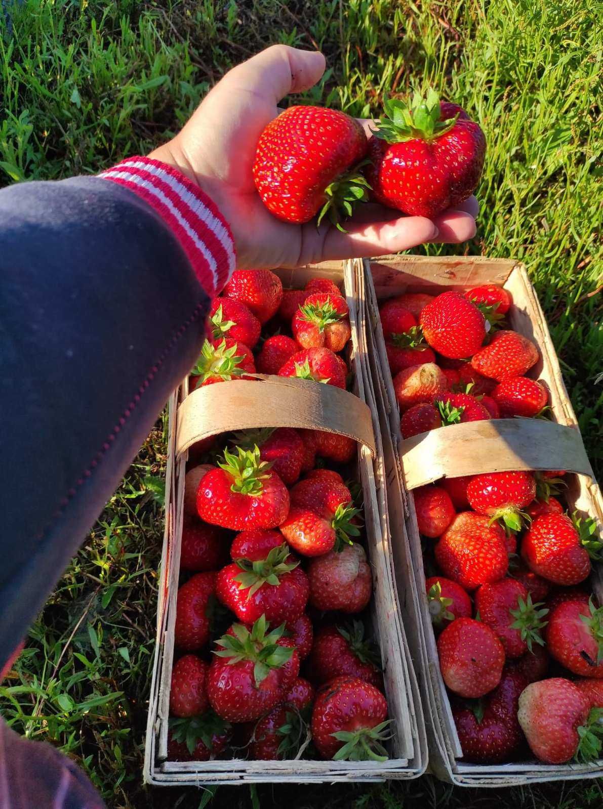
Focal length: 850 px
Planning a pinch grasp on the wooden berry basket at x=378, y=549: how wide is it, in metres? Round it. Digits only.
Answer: 0.15
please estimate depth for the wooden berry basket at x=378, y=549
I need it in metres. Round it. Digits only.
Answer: 0.57
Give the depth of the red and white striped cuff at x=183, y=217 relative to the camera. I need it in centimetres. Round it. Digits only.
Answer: 45
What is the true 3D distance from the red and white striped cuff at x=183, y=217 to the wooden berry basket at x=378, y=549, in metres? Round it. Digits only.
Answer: 0.26
